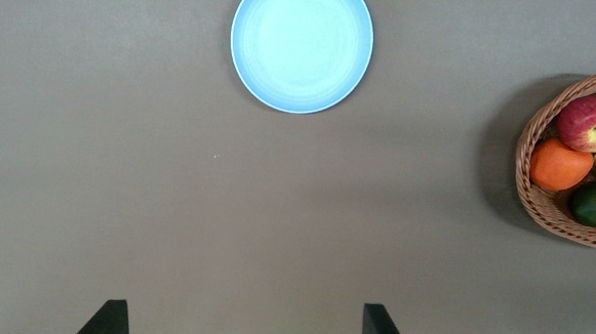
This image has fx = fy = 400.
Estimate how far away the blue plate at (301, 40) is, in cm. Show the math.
Physical size ≈ 19.9 cm
Opposite edges: (231, 39), (373, 39)
Size in pixels = 373 − 231 = 142 px
Depth = focal length × physical size / size in pixels = 400 × 19.9 / 142 = 56.1 cm
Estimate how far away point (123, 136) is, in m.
0.622
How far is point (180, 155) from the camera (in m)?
0.628
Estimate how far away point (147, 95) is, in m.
0.604
